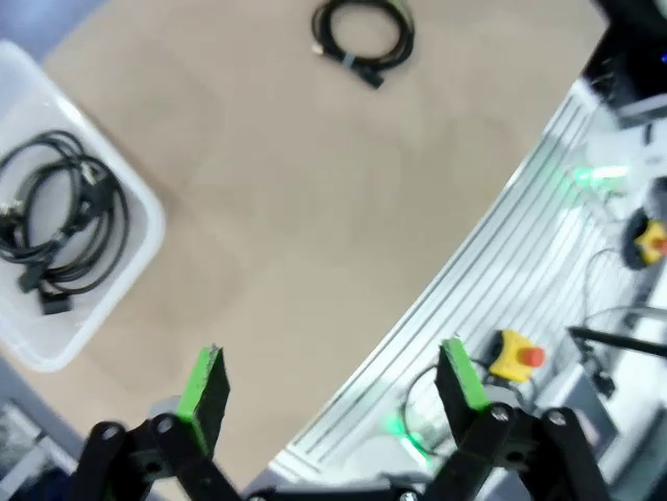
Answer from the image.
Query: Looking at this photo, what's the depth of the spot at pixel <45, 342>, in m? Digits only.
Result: 0.359
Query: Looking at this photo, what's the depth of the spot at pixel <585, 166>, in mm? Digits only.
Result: 687
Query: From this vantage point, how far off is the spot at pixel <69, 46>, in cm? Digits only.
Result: 36.5
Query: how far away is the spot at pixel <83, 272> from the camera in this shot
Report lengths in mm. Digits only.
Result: 354
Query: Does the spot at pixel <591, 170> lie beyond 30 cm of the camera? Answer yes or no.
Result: Yes.
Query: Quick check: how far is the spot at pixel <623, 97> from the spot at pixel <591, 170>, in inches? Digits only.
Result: 58.0
